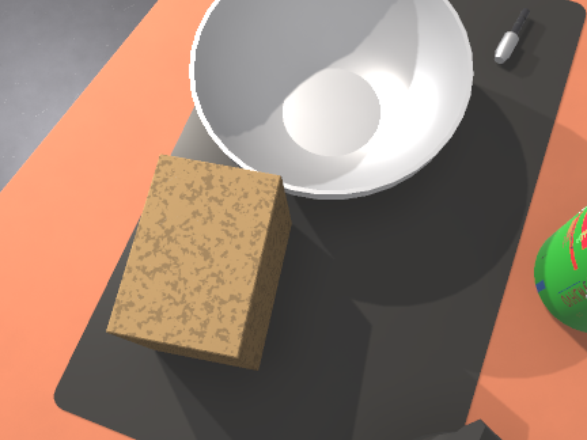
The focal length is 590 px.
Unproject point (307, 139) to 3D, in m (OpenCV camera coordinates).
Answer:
(0.011, -0.063, 0.458)

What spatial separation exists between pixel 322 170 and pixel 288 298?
0.329ft

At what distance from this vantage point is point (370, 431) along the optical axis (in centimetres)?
38.9

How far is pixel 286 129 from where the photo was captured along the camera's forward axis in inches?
18.20

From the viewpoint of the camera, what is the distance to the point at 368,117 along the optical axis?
461mm

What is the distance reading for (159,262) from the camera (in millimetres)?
342

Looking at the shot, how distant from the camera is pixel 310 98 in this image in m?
0.47

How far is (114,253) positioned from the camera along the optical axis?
44.4 cm

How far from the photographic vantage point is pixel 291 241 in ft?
1.43

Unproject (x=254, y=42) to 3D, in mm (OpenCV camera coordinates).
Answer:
(-29, -137, 463)

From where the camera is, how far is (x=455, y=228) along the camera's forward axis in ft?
1.42

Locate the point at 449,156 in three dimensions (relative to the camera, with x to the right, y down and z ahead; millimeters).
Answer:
(121, -49, 450)

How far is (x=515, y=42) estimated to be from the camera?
1.535ft
